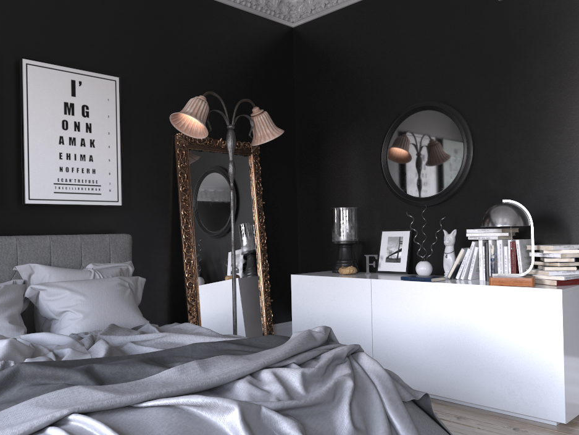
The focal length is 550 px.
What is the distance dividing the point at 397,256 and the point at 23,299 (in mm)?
3094

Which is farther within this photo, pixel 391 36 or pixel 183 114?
pixel 391 36

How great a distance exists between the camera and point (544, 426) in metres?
3.50

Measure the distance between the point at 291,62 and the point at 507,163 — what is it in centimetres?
268

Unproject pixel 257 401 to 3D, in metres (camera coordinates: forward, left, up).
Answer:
(2.04, 0.12, -0.69)

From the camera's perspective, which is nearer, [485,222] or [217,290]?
[485,222]

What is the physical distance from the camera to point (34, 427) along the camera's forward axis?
1.69 meters

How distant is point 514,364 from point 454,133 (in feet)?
6.44

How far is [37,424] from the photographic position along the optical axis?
1.70 m

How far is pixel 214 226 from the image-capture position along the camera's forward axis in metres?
5.07

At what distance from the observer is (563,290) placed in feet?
11.3

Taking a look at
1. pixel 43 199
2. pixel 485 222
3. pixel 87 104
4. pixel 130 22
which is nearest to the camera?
pixel 485 222

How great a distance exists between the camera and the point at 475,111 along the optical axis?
4.55 m

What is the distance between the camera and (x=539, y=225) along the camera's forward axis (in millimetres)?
4178

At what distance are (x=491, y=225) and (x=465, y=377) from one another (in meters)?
1.10

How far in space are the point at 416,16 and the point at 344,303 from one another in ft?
8.63

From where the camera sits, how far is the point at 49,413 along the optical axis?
177 cm

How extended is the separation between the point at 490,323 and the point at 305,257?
2.48m

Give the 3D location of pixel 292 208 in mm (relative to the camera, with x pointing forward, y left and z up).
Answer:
(5940, -30, 97)

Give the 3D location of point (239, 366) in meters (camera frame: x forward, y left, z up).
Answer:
(2.33, 0.22, -0.64)

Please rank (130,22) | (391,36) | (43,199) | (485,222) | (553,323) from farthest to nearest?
(391,36)
(130,22)
(43,199)
(485,222)
(553,323)

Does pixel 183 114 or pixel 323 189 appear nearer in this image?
pixel 183 114

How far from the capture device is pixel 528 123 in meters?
4.25
